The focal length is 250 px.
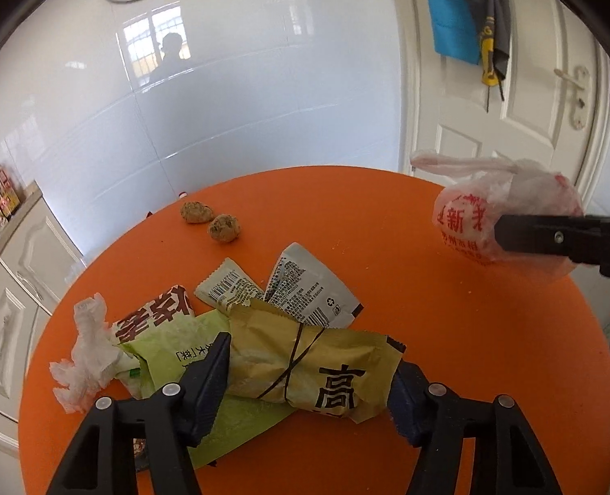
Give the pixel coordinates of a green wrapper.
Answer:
(170, 348)

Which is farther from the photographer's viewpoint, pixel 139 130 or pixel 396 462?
pixel 139 130

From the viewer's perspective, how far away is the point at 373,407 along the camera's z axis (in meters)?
0.092

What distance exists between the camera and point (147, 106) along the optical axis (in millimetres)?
592

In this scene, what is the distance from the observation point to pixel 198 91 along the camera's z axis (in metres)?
0.615

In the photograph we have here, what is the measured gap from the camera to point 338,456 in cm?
9.9

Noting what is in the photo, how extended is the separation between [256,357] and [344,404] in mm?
44

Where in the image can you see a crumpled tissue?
[83, 364]

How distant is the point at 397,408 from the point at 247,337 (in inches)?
2.69

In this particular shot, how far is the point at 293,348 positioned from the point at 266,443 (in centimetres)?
6.9

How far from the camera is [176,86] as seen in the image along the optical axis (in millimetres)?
583

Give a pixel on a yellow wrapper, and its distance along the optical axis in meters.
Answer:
[314, 368], 0.096 meters

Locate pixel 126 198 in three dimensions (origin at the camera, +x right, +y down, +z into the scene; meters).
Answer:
(-0.660, -0.197, 0.764)

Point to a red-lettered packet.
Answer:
(154, 317)

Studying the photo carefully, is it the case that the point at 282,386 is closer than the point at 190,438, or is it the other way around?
the point at 190,438

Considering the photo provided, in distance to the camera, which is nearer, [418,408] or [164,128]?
[418,408]

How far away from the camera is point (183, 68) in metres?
0.551

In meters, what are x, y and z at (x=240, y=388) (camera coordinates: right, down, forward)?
(-0.028, 0.062, 0.098)

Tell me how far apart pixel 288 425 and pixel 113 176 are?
0.962m

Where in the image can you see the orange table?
(383, 282)

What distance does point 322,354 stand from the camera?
0.096m

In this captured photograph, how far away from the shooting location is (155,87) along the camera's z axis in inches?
22.18
